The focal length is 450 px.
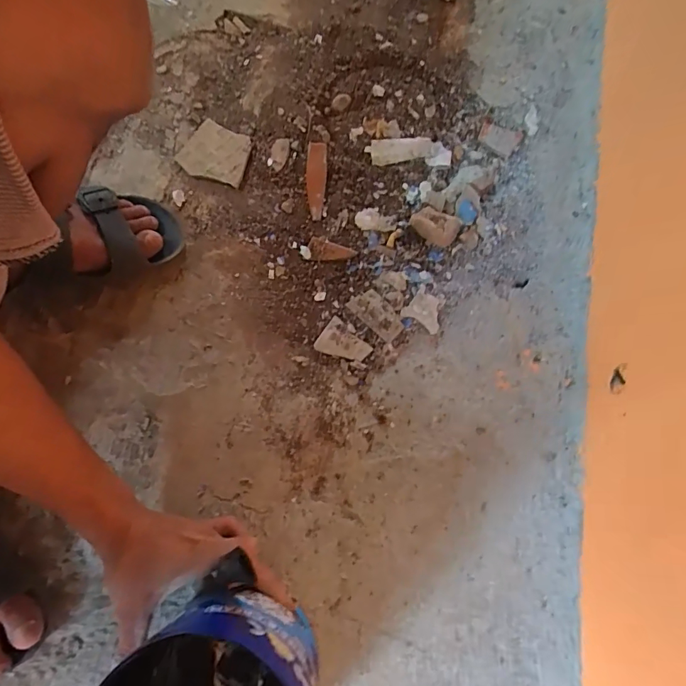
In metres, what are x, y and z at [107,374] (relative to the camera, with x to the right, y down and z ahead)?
(-0.259, 0.034, 0.495)

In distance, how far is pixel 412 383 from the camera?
20.00 inches

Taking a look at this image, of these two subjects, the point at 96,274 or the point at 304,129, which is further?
the point at 304,129

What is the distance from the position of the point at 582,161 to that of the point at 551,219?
3.65 inches

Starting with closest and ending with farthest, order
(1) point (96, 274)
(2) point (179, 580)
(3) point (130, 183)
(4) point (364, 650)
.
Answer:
1. (2) point (179, 580)
2. (4) point (364, 650)
3. (1) point (96, 274)
4. (3) point (130, 183)

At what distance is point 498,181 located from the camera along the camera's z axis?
22.29 inches

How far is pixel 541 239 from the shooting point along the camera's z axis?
555mm

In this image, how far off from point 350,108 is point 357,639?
0.602 meters

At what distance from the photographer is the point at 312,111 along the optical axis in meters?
0.567

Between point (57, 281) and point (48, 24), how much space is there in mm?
368

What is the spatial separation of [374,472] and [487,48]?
578mm

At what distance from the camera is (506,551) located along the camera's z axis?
0.461 metres

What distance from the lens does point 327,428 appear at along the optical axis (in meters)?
0.486

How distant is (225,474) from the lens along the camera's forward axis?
1.542 ft

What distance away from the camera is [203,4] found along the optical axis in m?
0.597

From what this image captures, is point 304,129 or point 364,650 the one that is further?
point 304,129

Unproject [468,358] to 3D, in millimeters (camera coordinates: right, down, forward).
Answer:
(144, 18, 517)

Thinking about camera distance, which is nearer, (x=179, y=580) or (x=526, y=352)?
(x=179, y=580)

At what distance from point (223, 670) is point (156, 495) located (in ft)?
0.568

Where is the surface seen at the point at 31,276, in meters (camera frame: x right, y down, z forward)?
(-0.325, -0.070, 0.471)

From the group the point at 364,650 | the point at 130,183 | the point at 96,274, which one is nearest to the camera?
the point at 364,650

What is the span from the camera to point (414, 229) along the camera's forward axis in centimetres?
53.7

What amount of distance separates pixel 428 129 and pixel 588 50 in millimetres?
262
